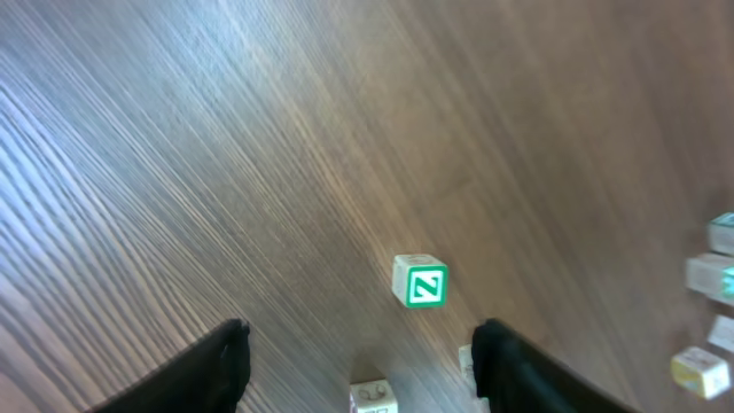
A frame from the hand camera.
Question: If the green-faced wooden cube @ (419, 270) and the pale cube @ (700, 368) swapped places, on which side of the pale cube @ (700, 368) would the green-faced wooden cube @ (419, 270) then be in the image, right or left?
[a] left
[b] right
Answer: b

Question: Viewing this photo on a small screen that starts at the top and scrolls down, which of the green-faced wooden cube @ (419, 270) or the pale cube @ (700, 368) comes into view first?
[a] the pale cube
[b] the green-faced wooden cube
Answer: b

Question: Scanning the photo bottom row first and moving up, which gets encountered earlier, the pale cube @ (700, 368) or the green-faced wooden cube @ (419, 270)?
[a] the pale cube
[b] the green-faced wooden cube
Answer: a

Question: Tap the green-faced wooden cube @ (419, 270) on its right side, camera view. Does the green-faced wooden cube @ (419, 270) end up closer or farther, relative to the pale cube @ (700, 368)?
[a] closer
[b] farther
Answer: b

